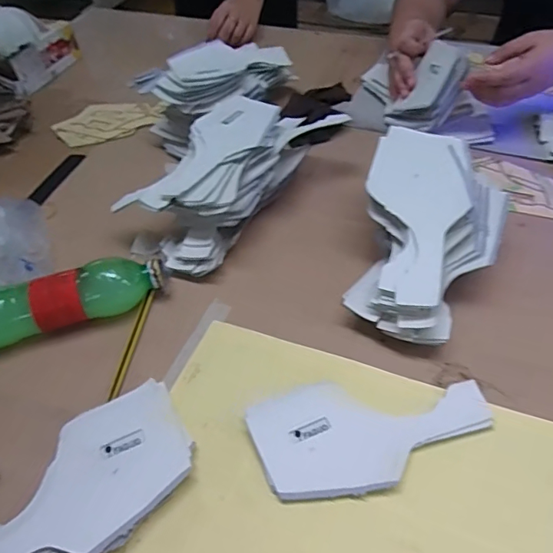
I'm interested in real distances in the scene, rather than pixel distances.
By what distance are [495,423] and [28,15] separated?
33.42 inches

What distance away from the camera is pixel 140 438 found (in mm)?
401

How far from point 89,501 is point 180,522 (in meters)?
0.070

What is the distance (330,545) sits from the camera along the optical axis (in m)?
0.365

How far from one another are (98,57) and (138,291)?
57.8 cm

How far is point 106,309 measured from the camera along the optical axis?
1.660ft

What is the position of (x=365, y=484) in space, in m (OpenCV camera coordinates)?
(0.068, 0.160, 0.383)

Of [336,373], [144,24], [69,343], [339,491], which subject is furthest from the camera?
[144,24]

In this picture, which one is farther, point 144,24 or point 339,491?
point 144,24

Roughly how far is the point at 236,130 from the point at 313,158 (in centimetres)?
13.3

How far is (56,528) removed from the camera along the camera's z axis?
14.35 inches

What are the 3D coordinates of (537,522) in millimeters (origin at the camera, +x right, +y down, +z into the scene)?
(191, 180, 365)

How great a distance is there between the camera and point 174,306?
0.520 meters

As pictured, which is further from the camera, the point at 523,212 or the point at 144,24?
the point at 144,24

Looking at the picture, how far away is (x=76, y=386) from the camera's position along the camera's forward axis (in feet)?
1.581

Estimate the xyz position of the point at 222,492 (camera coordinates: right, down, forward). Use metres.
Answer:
(-0.043, 0.171, 0.393)

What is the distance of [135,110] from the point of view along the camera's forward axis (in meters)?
0.766

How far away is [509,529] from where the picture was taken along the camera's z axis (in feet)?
1.194

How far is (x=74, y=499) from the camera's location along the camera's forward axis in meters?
0.376

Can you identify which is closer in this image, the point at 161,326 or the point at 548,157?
the point at 161,326

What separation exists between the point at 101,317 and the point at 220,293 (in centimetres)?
12.3

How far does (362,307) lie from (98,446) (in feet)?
0.832

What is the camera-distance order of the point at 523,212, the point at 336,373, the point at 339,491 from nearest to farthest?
the point at 339,491, the point at 336,373, the point at 523,212
